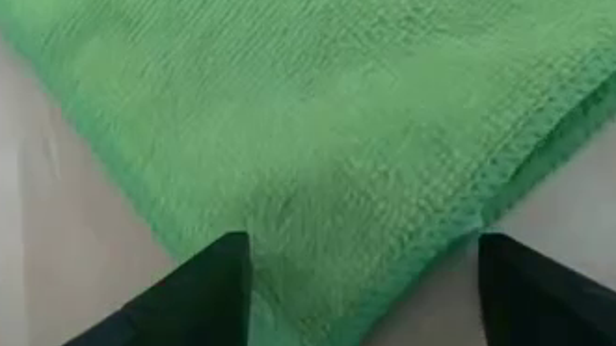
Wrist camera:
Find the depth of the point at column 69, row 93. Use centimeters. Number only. 13.5
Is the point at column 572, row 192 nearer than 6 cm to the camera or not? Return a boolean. false
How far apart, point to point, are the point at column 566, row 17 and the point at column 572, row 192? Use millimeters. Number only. 33
